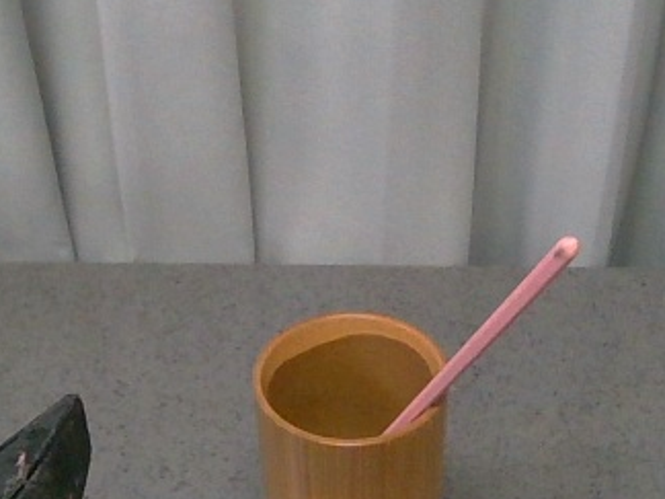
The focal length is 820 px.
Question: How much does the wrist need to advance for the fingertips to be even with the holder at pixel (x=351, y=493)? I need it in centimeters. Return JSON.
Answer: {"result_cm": 15.4}

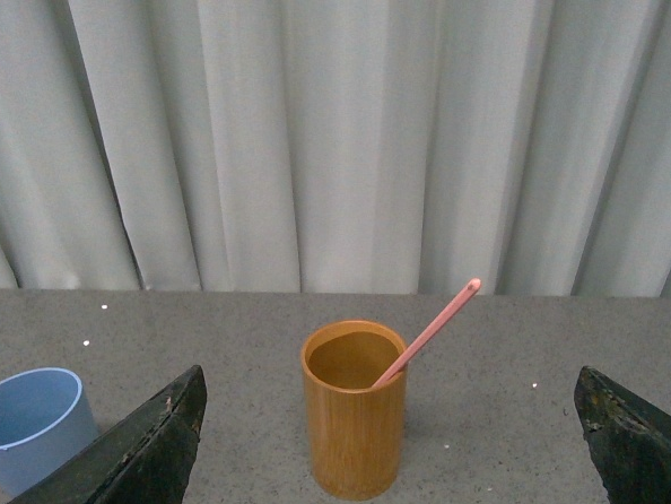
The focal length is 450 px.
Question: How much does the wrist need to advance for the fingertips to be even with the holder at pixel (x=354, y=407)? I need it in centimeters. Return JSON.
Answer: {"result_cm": 15.3}

